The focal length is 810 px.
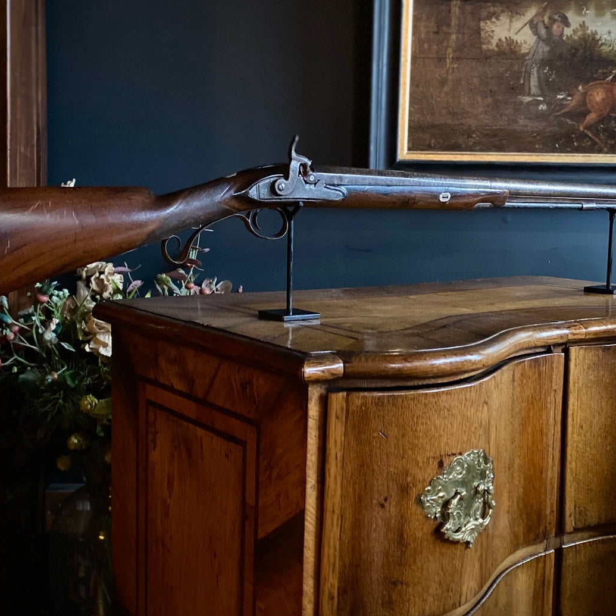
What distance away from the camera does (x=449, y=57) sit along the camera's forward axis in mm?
2428

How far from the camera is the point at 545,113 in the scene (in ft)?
8.12

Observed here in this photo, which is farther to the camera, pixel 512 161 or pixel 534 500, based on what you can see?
pixel 512 161

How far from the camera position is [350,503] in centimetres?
111

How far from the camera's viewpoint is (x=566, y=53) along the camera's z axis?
2.46 metres

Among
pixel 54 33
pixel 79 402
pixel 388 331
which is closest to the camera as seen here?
pixel 388 331

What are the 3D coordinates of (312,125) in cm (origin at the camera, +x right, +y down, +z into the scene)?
(1, -56, 246)

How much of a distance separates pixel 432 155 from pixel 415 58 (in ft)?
0.97

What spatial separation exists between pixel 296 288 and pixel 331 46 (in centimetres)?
75

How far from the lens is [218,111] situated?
2.44 metres

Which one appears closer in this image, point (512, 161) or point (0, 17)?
point (0, 17)

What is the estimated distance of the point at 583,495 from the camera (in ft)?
4.68

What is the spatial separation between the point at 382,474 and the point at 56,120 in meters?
1.73

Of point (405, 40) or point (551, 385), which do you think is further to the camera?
point (405, 40)

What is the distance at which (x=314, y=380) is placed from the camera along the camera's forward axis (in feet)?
3.43

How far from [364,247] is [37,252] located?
1571 mm

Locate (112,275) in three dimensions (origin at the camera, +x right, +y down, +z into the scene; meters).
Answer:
(-0.49, -0.08, 2.03)

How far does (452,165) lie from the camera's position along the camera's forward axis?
2.47m

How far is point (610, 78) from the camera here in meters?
2.47

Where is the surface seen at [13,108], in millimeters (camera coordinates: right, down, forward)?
(-752, -510, 2052)

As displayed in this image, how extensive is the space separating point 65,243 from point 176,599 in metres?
0.62

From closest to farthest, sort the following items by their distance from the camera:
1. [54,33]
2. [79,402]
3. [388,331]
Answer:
[388,331]
[79,402]
[54,33]

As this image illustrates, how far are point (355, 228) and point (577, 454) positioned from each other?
1262 mm
